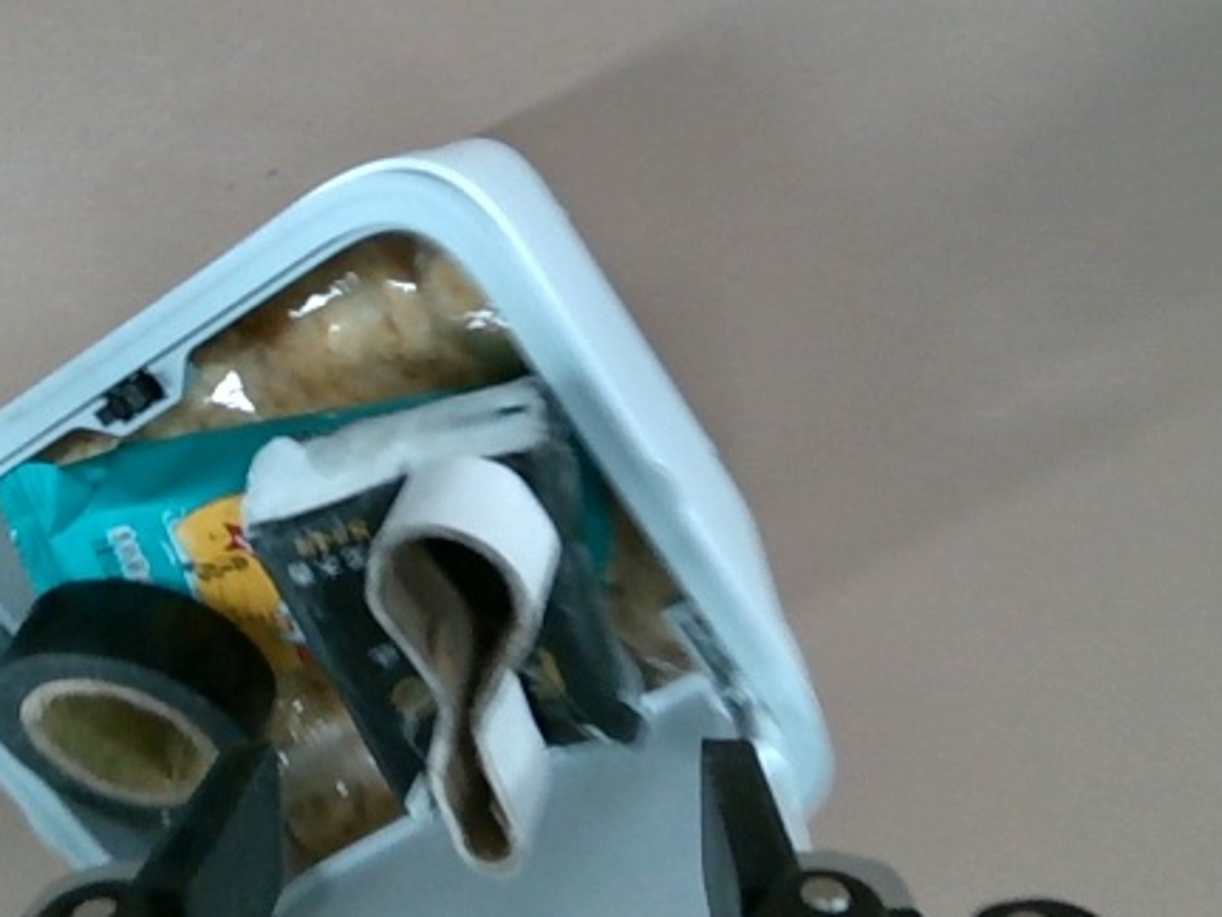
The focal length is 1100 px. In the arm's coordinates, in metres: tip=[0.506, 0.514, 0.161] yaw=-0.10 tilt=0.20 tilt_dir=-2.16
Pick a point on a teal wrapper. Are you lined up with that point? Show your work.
Teal wrapper: at (134, 516)
Spot straight below the gripper: (499, 746)
Error right in the image ~ -0.072 m
Error up in the image ~ 0.024 m
Image right, in the arm's axes = (cos(yaw), sin(yaw)) = (cos(-0.10), sin(-0.10)) = (0.995, -0.100)
Image up, in the arm's axes = (-sin(yaw), cos(yaw)) = (0.100, 0.995)
Move = error right * image right + error up * image up = -0.072 * (0.995, -0.100) + 0.024 * (0.100, 0.995) = (-0.069, 0.031) m
Goal = tip + move = (0.506, 0.514) + (-0.069, 0.031) = (0.437, 0.545) m
Distance to move = sqrt((-0.069)**2 + 0.031**2) = 0.076 m
Lined up (within 0.02 m)? 0.076 >= 0.02, so no
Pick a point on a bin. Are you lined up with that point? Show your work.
Bin: at (626, 428)
Spot straight below the gripper: (499, 746)
Error right in the image ~ 0.019 m
Error up in the image ~ 0.045 m
Image right, in the arm's axes = (cos(yaw), sin(yaw)) = (cos(-0.10), sin(-0.10)) = (0.995, -0.100)
Image up, in the arm's axes = (-sin(yaw), cos(yaw)) = (0.100, 0.995)
Move = error right * image right + error up * image up = 0.019 * (0.995, -0.100) + 0.045 * (0.100, 0.995) = (0.023, 0.043) m
Goal = tip + move = (0.506, 0.514) + (0.023, 0.043) = (0.529, 0.557) m
Distance to move = sqrt(0.023**2 + 0.043**2) = 0.049 m
Lined up (within 0.02 m)? 0.049 >= 0.02, so no
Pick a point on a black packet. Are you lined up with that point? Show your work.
Black packet: at (332, 567)
Spot straight below the gripper: (499, 746)
Error right in the image ~ -0.029 m
Error up in the image ~ 0.024 m
Image right, in the arm's axes = (cos(yaw), sin(yaw)) = (cos(-0.10), sin(-0.10)) = (0.995, -0.100)
Image up, in the arm's axes = (-sin(yaw), cos(yaw)) = (0.100, 0.995)
Move = error right * image right + error up * image up = -0.029 * (0.995, -0.100) + 0.024 * (0.100, 0.995) = (-0.026, 0.027) m
Goal = tip + move = (0.506, 0.514) + (-0.026, 0.027) = (0.480, 0.541) m
Distance to move = sqrt((-0.026)**2 + 0.027**2) = 0.037 m
Lined up (within 0.02 m)? 0.037 >= 0.02, so no
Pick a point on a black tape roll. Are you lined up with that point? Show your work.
Black tape roll: at (117, 711)
Spot straight below the gripper: (499, 746)
Error right in the image ~ -0.079 m
Error up in the image ~ -0.016 m (as if seen from straight overhead; perspective puts the point's pixel above the landing spot)
Image right, in the arm's axes = (cos(yaw), sin(yaw)) = (cos(-0.10), sin(-0.10)) = (0.995, -0.100)
Image up, in the arm's axes = (-sin(yaw), cos(yaw)) = (0.100, 0.995)
Move = error right * image right + error up * image up = -0.079 * (0.995, -0.100) + (-0.016) * (0.100, 0.995) = (-0.080, -0.008) m
Goal = tip + move = (0.506, 0.514) + (-0.080, -0.008) = (0.426, 0.506) m
Distance to move = sqrt((-0.080)**2 + (-0.008)**2) = 0.080 m
Lined up (within 0.02 m)? 0.080 >= 0.02, so no
